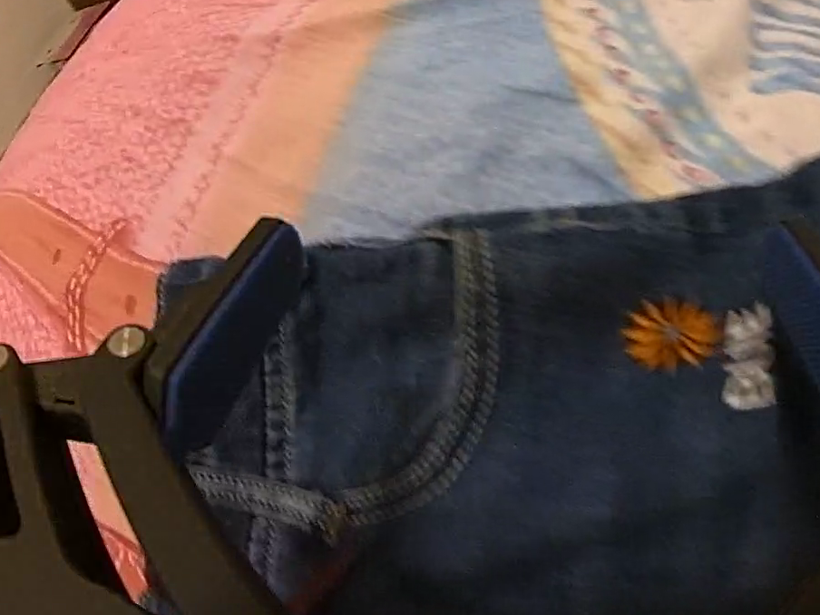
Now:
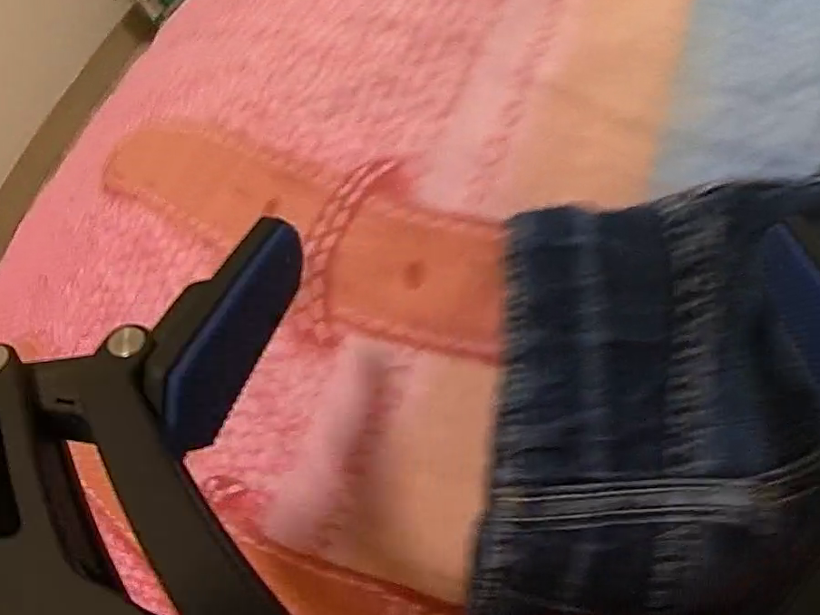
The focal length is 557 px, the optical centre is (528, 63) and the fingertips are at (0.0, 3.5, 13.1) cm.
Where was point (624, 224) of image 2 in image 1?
[233, 272]
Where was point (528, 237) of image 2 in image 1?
[170, 278]
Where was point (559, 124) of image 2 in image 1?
[233, 191]
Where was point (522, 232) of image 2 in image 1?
[167, 275]
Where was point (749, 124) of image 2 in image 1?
[383, 188]
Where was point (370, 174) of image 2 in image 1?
[111, 230]
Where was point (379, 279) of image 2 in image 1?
[111, 307]
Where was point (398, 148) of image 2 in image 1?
[129, 210]
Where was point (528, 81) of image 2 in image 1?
[219, 155]
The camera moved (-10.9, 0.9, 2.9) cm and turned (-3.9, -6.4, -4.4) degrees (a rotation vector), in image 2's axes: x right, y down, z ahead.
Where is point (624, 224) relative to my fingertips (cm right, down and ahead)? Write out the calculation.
Match in image 1: (233, 272)
Lens distortion: too large to triangulate
Depth: about 14.0 cm
Right of the camera: about 2.5 cm
Down from the camera: about 4.2 cm
Offset = (right, down, depth) - fingertips = (2.5, 4.2, 14.0) - (0.0, 3.5, 13.1) = (2.5, 0.7, 0.9) cm
Would closing now pinch that exact spot? maybe
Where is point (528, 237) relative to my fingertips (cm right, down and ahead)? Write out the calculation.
Match in image 1: (170, 278)
Lens distortion: too large to triangulate
Depth: about 13.9 cm
Right of the camera: about 0.0 cm
Down from the camera: about 4.5 cm
Offset = (right, down, depth) - fingertips = (0.0, 4.5, 13.9) - (0.0, 3.5, 13.1) = (0.0, 1.0, 0.8) cm
Would closing now pinch that exact spot? maybe
